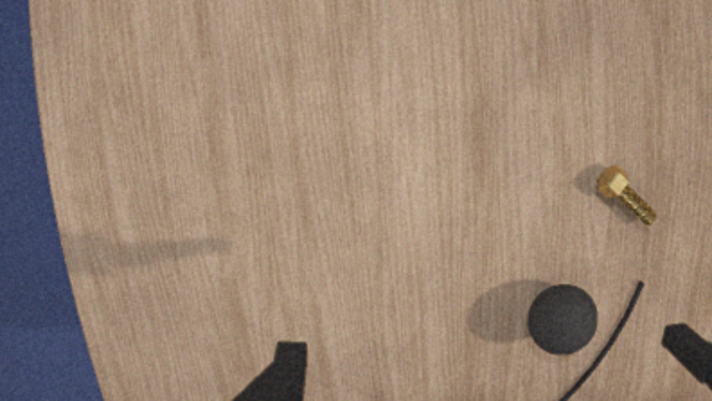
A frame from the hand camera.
Estimate the gripper-frame move that brings the fingertips to the bolt. Measure in m. Reply in plain English.
Answer:
Roughly 0.102 metres right, 0.015 metres up and 0.129 metres forward.
how far should the hand go to the side and up or down to be in front of the spot at <630, 47>
Measure in m. Reply in plain English.
Answer:
Approximately 0.115 metres right and 0.088 metres up.
How much do the fingers need to go left or right to get in line with the ball (m)? Reply in plain English.
Answer:
That's 0.069 metres right.
Quick check: fingertips to the ball, along the approach axis, how far (m)? Reply in plain English.
Answer:
0.107 metres in the pointing direction.
